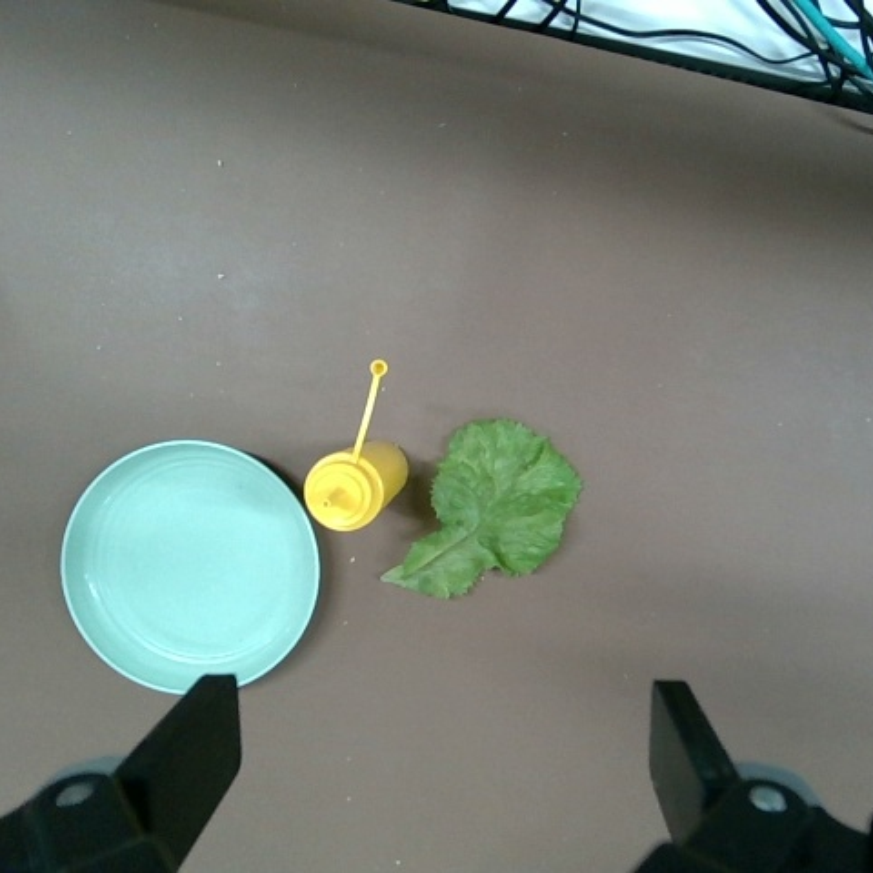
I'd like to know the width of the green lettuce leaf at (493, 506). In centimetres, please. 10.4 cm
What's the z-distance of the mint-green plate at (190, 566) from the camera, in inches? 21.8 in
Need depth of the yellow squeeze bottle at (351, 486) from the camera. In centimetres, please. 40.9 cm
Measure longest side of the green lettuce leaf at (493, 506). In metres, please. 0.146 m
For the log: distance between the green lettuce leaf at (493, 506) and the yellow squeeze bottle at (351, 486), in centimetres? 16.3 cm
